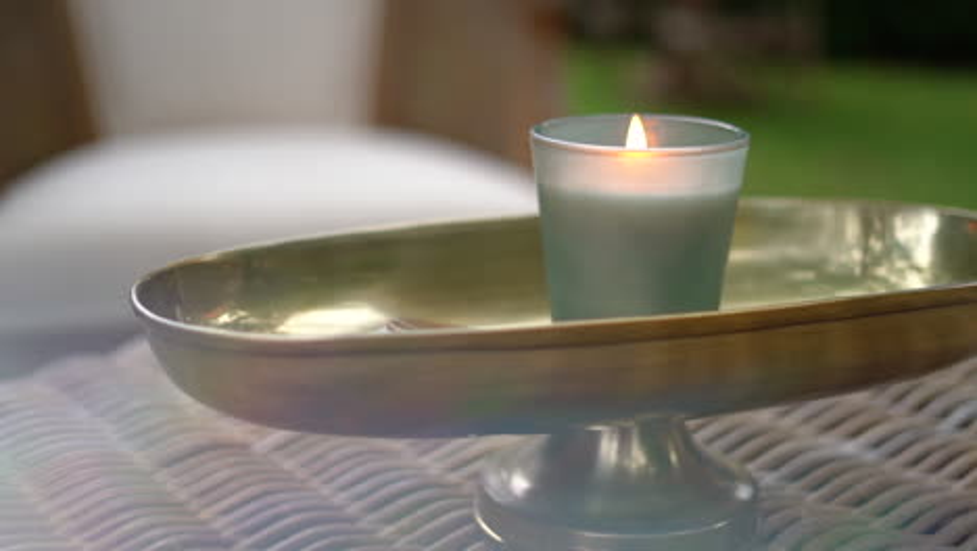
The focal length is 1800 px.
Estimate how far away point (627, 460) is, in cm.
57.7
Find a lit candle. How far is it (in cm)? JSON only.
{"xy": [635, 211], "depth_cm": 56.9}
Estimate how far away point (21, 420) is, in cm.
66.7
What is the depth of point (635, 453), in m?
0.58
